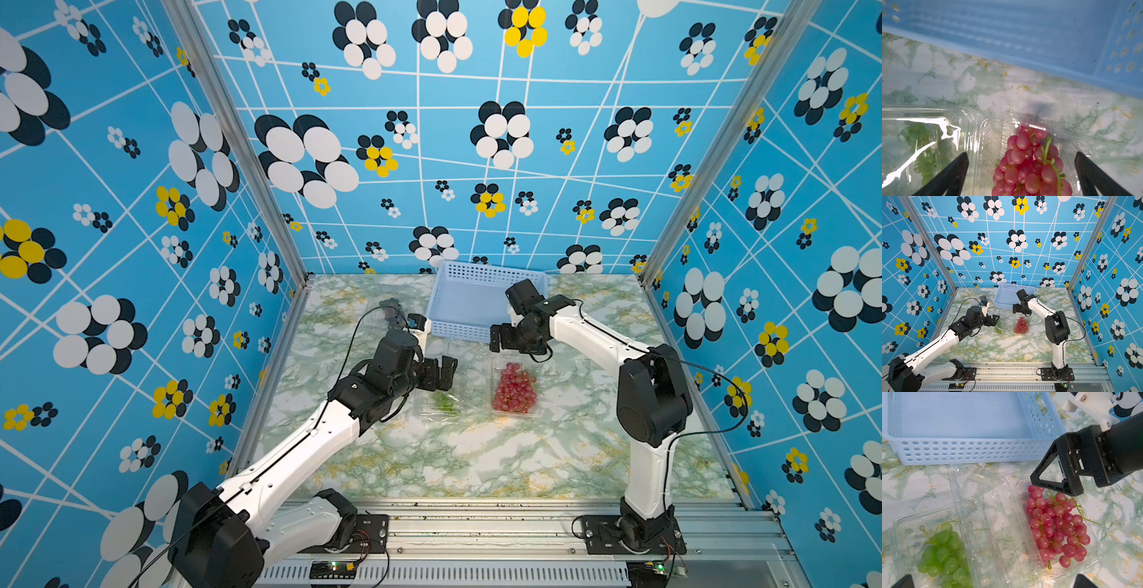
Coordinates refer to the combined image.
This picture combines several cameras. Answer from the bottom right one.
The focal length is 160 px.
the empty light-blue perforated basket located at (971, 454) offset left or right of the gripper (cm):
left by 3.7
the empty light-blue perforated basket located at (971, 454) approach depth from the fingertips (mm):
253
